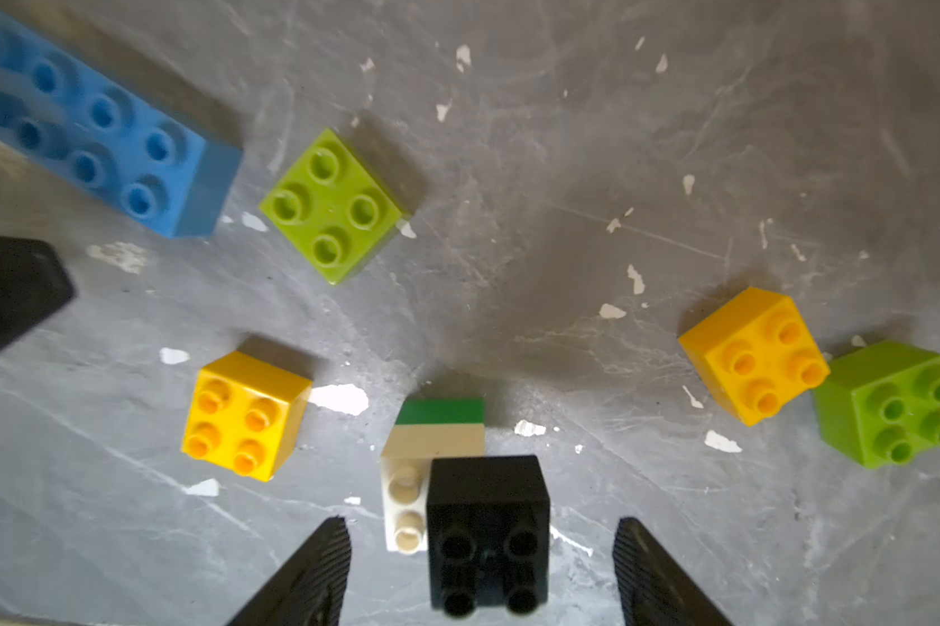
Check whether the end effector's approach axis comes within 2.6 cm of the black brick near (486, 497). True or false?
true
